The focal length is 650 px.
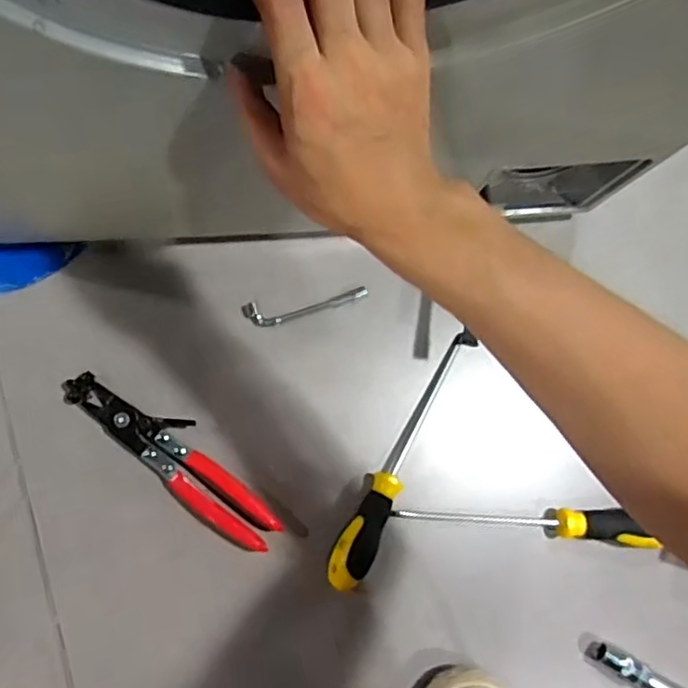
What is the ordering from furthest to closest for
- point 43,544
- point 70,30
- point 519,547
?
point 519,547 > point 43,544 > point 70,30

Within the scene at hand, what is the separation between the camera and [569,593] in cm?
60.7

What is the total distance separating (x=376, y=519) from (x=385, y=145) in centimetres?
34.8

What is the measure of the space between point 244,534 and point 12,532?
0.655 ft

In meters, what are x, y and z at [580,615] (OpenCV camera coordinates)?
(0.195, 0.235, 0.605)

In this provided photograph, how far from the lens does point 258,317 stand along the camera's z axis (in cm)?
58.6

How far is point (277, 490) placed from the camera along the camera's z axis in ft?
1.83

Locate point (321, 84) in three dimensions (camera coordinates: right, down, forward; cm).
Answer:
(-1.3, -12.0, 30.3)

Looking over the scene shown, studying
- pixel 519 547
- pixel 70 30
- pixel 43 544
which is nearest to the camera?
pixel 70 30

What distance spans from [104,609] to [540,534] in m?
0.38

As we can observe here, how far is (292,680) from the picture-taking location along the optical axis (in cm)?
53.6

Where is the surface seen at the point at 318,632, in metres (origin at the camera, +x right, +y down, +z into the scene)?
(-0.026, 0.240, 0.543)

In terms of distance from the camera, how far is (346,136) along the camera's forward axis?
0.31 meters

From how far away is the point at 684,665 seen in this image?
0.60 metres

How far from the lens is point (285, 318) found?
59.5cm

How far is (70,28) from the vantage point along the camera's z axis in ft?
0.98

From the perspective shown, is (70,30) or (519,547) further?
(519,547)

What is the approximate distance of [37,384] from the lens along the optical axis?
0.54 metres

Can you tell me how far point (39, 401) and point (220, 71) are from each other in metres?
0.34

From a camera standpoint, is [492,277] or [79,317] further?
[79,317]

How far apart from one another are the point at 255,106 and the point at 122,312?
0.29 metres

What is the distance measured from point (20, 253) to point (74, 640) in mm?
345

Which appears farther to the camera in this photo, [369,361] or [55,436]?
[369,361]
